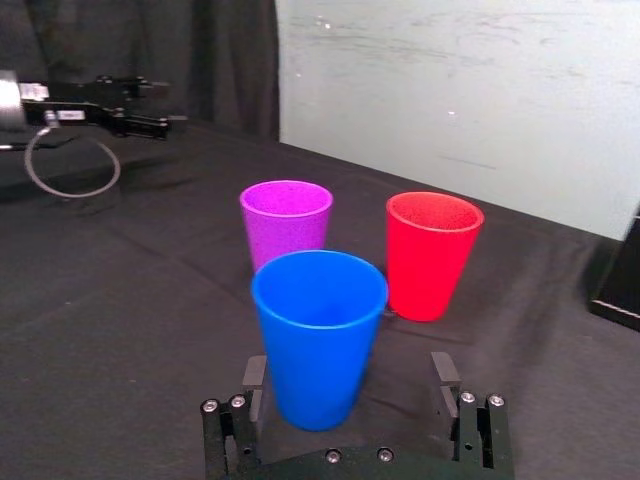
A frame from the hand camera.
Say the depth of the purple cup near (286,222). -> around 253 millimeters
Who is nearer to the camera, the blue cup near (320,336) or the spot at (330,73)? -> the blue cup near (320,336)
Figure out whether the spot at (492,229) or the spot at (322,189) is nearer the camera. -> the spot at (322,189)
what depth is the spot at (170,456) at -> around 194 millimeters
